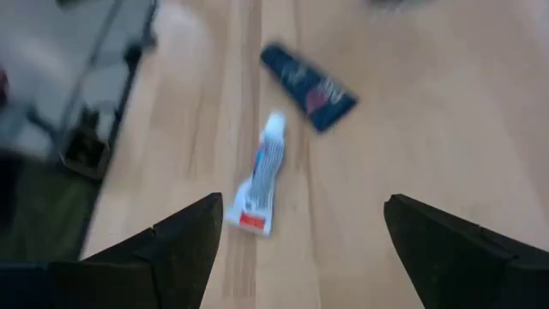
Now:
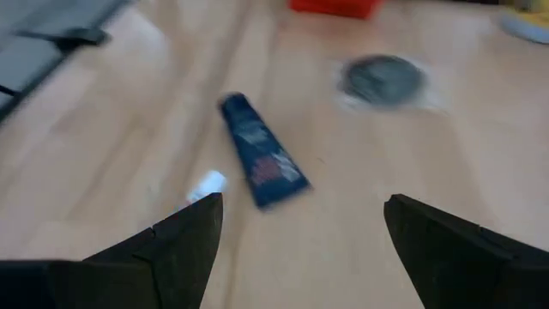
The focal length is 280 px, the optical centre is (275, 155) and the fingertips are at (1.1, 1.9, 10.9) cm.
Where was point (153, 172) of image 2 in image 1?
[228, 129]
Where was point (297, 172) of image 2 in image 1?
[340, 96]
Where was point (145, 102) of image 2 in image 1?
[203, 79]
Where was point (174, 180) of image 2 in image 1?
[245, 130]
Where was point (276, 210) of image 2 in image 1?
[333, 131]
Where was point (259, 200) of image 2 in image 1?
[318, 127]
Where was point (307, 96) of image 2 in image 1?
[338, 21]
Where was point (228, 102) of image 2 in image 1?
[266, 54]
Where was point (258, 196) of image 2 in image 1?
[317, 124]
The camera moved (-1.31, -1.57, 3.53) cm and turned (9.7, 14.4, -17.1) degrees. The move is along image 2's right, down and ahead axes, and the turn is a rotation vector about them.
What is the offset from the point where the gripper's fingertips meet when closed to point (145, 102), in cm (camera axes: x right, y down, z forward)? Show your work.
Same point in image 1: (203, 79)
Lens distortion: small
Corrected for the turn = (203, 79) rotated by (-9.7, -14.4, 17.1) degrees = (148, 94)
Parallax in y = 94 - 102 = -8 px, too small to triangulate
Estimated depth ≈ 27.5 cm
Right of the camera ≈ -12.9 cm
Down from the camera ≈ -5.3 cm
Offset = (right, down, depth) - fingertips = (-12.9, -5.3, 27.5) - (1.1, 1.9, 10.9) = (-14.0, -7.2, 16.6) cm
Between the fingers? no
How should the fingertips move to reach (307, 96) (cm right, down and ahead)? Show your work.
Same point in image 1: (338, 21)
Lens distortion: small, but the parallax is too slight for a reliable depth
Estimated depth ≈ 29.4 cm
Right of the camera = (x - centre x) × depth / focal length = (307 - 275) × 29.4 / 280 = 3.4 cm
Down from the camera = (y - centre y) × depth / focal length = (96 - 155) × 29.4 / 280 = -6.2 cm
Offset = (right, down, depth) - fingertips = (3.4, -6.2, 29.4) - (1.1, 1.9, 10.9) = (2.3, -8.1, 18.5) cm
Between the fingers? no
